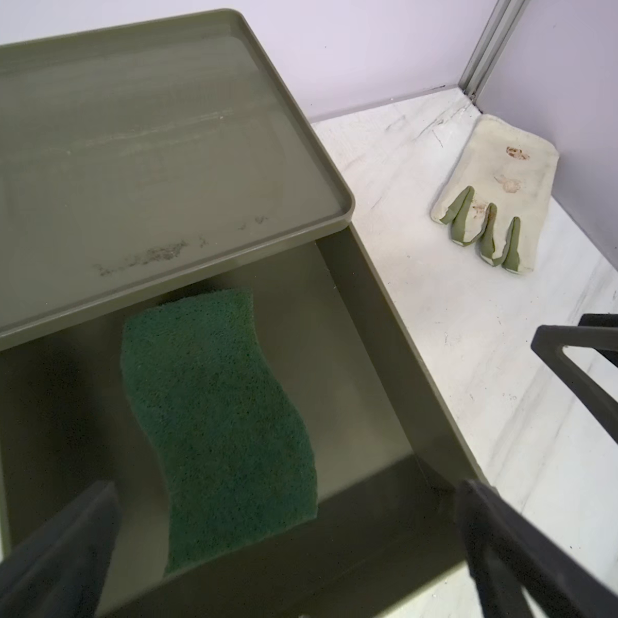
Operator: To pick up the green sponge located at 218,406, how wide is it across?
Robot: 7.0 cm.
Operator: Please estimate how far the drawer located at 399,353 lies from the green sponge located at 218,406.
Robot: 9.9 cm.
